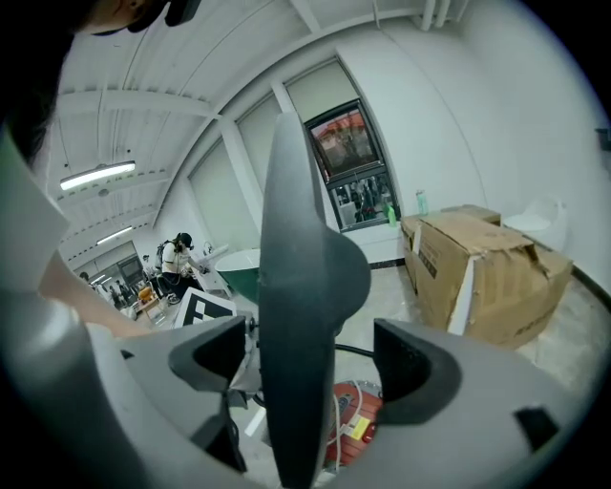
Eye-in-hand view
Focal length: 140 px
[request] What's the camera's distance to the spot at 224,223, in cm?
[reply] 241.5 cm
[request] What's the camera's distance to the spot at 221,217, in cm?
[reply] 240.3 cm
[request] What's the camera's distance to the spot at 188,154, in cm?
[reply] 200.1 cm
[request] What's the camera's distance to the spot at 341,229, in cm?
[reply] 182.6 cm
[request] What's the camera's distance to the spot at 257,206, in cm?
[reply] 186.6 cm
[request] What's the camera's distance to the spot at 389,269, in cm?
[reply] 141.7 cm
